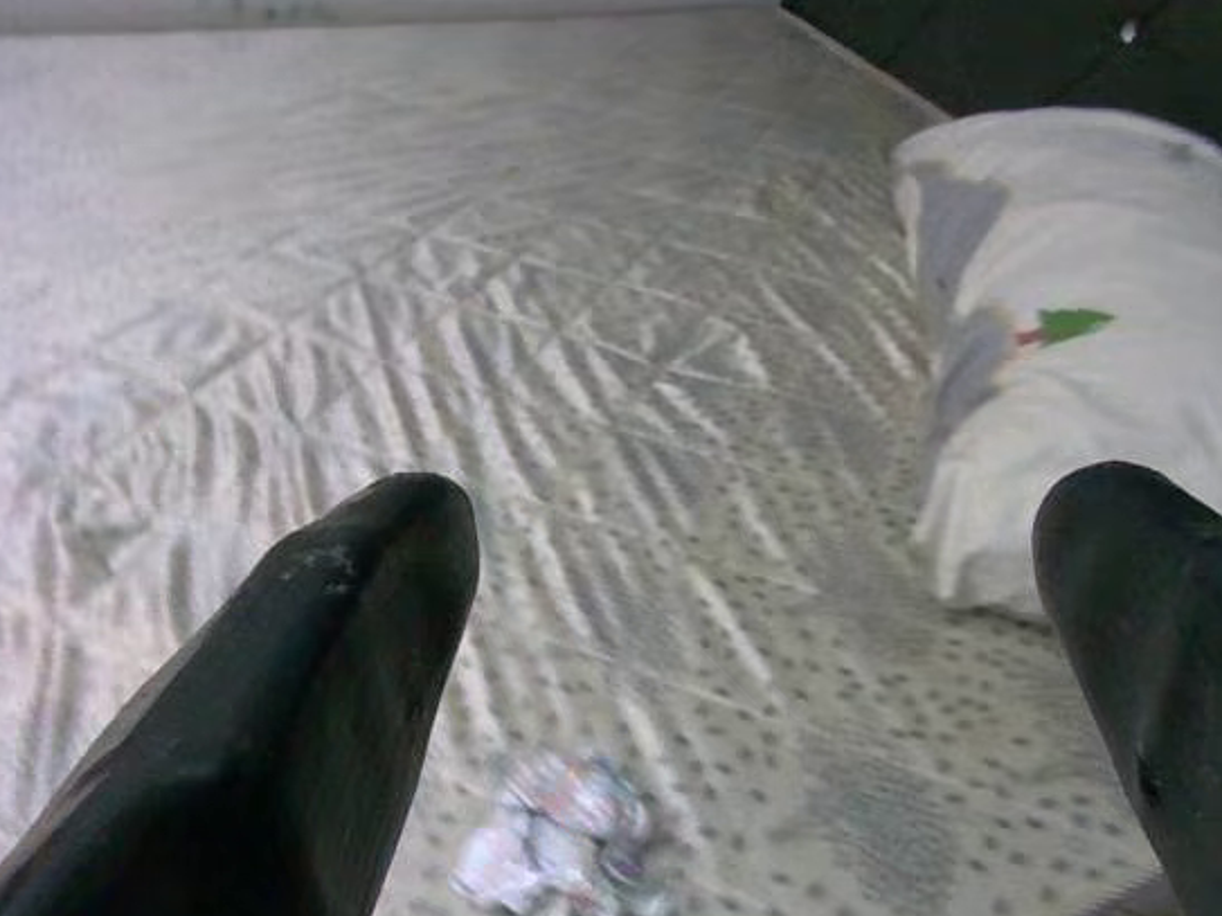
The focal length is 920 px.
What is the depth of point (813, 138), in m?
1.084
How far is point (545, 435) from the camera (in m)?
0.653
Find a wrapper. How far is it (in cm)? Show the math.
Location: (554, 869)
Opposite edges: (455, 868), (651, 826)
Size in pixels = √((651 - 455)² + (868 - 826)²) = 200 px
Physical size ≈ 9.1 cm
Distance = focal length · physical size / size in pixels = 920 · 9.1 / 200 = 41.9 cm
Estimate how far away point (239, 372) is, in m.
0.676
